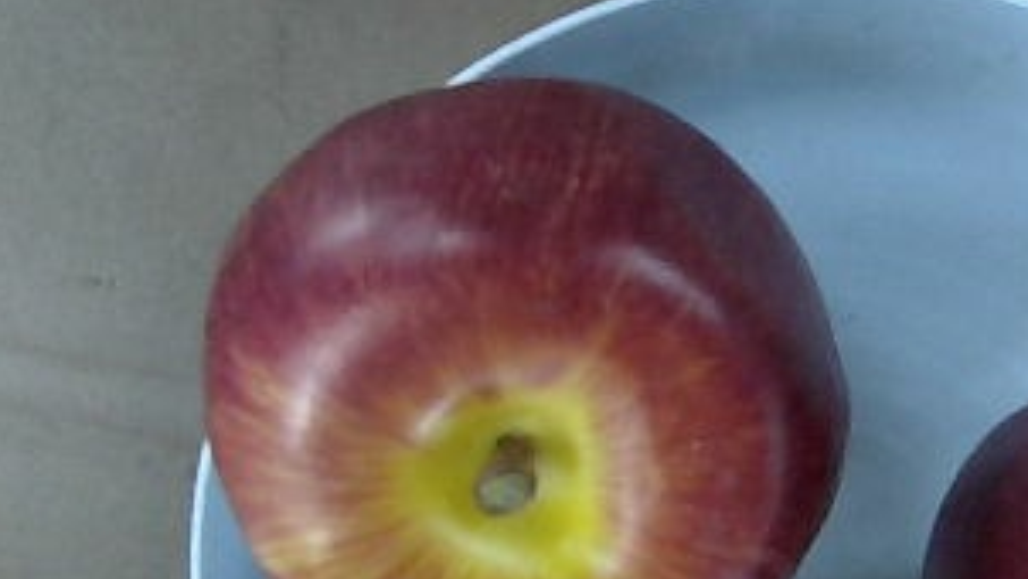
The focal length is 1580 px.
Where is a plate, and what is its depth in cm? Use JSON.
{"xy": [1019, 199], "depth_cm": 22.7}
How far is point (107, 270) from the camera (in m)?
0.241
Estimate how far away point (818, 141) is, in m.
0.226
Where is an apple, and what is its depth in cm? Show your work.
Location: (525, 393)
Edges: (251, 547), (780, 218)
Size in pixels = √((780 − 251)² + (547 − 218)²) = 623 px
True size ≈ 7.0 cm
Depth = focal length × true size / size in pixels = 1580 × 7.0 / 623 = 17.8 cm
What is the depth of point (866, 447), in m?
0.240
